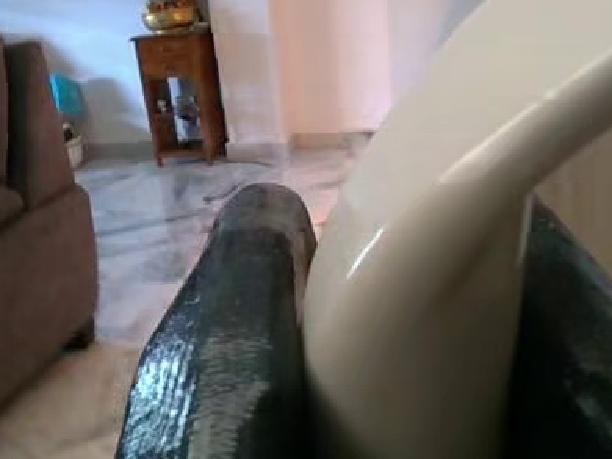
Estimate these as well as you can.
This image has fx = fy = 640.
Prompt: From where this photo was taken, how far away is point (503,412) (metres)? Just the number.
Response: 0.065

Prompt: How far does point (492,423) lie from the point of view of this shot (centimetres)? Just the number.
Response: 6.4

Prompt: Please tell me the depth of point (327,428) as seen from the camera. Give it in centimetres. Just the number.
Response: 6.3

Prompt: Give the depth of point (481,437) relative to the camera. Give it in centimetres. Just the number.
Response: 6.4

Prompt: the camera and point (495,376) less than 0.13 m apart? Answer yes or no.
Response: Yes.

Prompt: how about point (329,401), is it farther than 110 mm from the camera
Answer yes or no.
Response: No.

